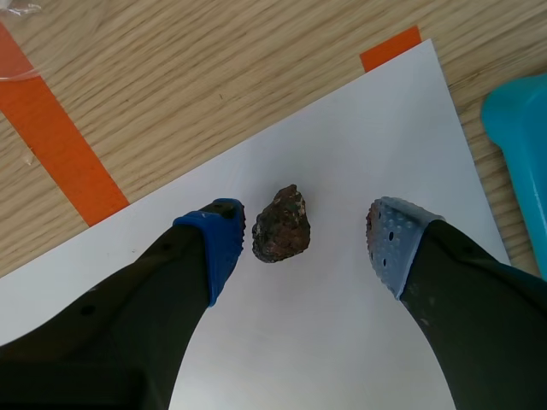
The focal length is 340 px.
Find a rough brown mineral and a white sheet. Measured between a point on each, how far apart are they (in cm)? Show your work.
Rough brown mineral: at (282, 226), depth ≈ 10.8 cm
White sheet: at (302, 332), depth ≈ 14.4 cm
Gap in the image plane ≈ 4.8 cm
Depth gap = 14.4 − 10.8 = 3.6 cm
Straight-line distance = √(gap in the image plane² + depth gap²) = √(4.8² + 3.6²) = 6.0 cm
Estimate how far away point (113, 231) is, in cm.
13.1
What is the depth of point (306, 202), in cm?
12.5
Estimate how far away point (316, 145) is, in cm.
11.8
